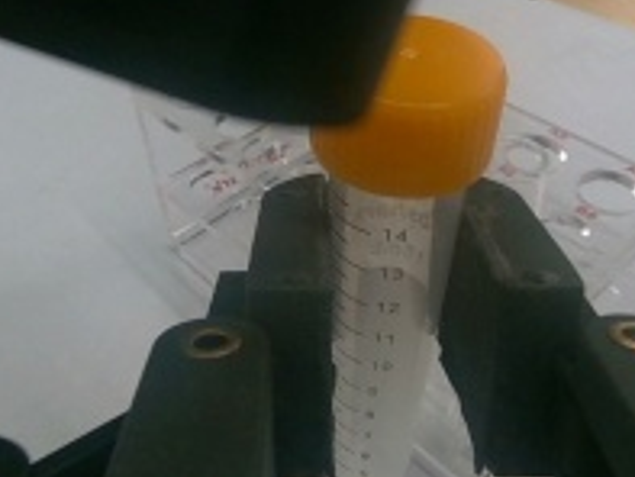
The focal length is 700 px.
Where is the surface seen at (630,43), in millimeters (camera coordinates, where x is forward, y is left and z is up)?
(371, -168, 105)

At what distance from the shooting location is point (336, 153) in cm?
6.9

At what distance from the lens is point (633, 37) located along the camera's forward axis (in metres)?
0.376

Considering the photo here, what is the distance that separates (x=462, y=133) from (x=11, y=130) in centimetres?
32.0

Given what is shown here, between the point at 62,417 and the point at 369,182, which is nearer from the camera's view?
the point at 369,182

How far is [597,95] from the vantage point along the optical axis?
0.338 metres

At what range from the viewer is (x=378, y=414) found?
0.324 feet

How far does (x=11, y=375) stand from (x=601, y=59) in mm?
313

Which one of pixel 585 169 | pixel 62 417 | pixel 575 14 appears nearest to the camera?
pixel 585 169

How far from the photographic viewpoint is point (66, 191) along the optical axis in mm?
305

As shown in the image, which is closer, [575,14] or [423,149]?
[423,149]

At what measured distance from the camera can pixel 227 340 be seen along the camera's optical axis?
2.74 inches

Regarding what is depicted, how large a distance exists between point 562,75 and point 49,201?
253 millimetres

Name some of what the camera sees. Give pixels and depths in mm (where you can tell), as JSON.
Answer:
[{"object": "clear graduated tube", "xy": [375, 388]}, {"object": "orange cap", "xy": [410, 104], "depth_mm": 64}]

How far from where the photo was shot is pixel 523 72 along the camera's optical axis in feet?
1.167

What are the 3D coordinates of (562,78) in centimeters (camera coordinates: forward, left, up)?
(35.1, -12.4, 8.1)

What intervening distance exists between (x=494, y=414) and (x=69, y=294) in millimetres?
214

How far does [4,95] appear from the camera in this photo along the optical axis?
1.188 feet
